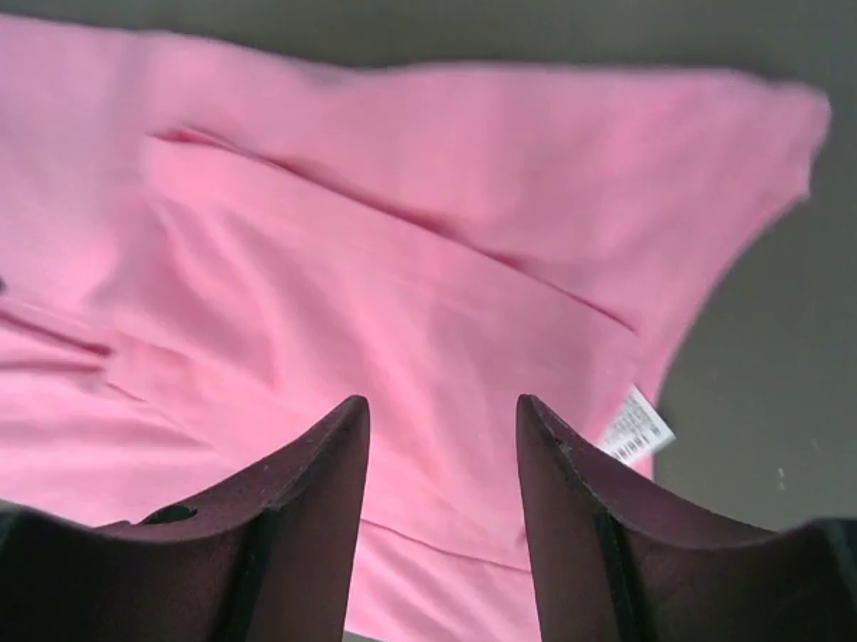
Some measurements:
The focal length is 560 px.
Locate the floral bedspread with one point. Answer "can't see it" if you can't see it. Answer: can't see it
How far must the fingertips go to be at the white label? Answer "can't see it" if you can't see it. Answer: 8.6 centimetres
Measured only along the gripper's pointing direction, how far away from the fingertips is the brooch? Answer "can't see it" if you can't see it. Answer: can't see it
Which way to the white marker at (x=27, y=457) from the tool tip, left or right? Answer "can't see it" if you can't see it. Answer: can't see it
